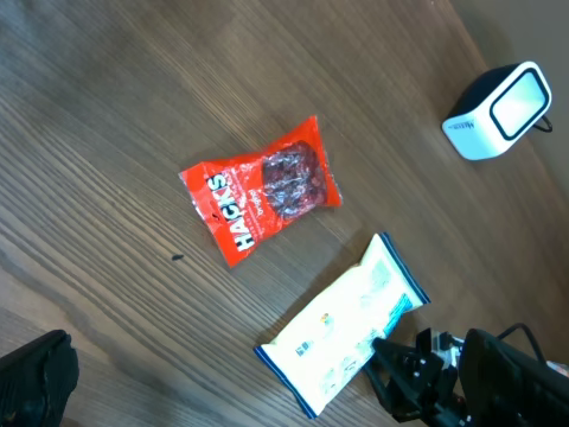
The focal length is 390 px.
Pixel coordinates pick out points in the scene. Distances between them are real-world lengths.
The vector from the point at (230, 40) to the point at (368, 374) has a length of 0.46 metres.
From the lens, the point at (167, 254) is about 0.40 metres away.
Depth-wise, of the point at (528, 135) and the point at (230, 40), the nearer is the point at (230, 40).
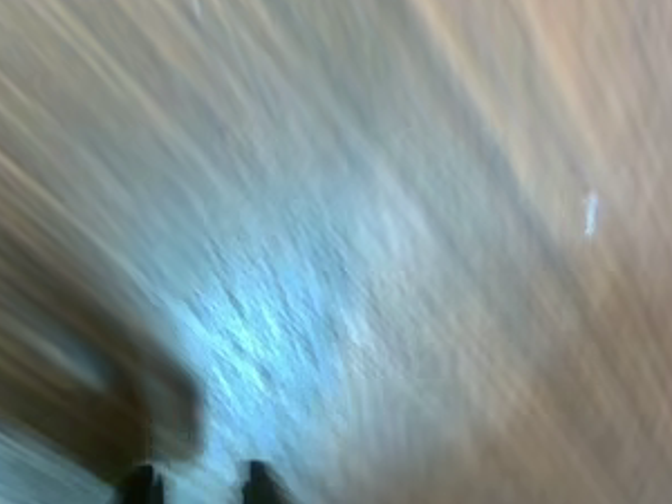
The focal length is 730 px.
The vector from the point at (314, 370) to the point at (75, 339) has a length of 0.04 metres.
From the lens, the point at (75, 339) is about 0.08 metres away.
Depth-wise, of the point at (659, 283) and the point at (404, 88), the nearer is the point at (404, 88).
